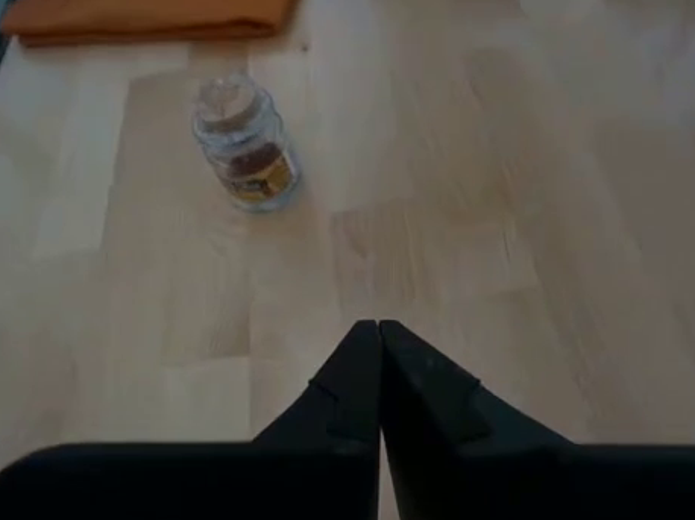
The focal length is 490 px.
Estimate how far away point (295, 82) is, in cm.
30.4
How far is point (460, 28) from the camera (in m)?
0.299
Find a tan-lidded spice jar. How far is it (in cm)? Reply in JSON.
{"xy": [237, 122], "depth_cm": 21.4}
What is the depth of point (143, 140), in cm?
30.7
